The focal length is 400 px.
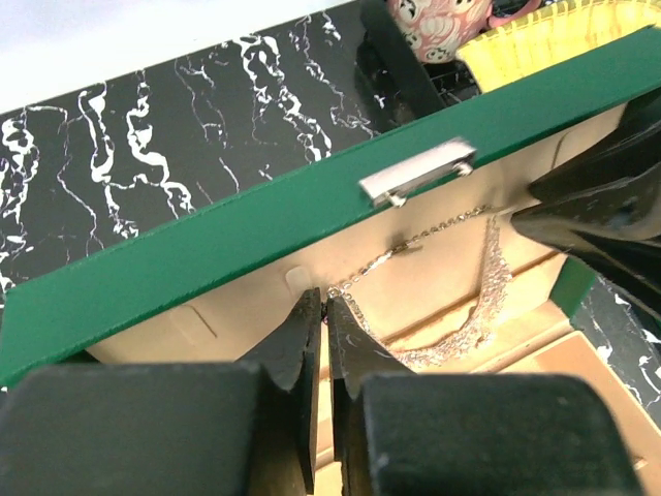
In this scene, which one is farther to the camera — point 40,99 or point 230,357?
point 40,99

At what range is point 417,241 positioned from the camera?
0.160m

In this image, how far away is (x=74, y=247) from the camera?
0.329 m

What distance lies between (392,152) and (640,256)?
0.083 meters

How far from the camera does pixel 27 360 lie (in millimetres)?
102

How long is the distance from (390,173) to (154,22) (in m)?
0.385

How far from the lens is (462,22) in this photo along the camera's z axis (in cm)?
32.7

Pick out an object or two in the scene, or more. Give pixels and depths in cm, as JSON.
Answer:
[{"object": "raised green lid", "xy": [207, 248], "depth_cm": 11.3}]

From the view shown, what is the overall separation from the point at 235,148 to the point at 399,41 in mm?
167

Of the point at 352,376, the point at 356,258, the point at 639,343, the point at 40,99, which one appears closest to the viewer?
the point at 352,376

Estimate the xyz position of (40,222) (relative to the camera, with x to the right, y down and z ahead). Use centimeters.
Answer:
(-24.6, -2.5, 33.6)

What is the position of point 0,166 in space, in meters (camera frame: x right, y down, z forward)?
(-0.295, -0.075, 0.354)

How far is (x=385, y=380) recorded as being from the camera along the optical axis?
3.4 cm

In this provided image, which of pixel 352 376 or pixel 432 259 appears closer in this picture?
pixel 352 376

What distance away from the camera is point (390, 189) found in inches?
4.34

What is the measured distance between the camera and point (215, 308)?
0.135 m

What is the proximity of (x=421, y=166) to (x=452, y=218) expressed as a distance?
0.176ft

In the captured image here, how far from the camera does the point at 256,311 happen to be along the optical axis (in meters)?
0.146
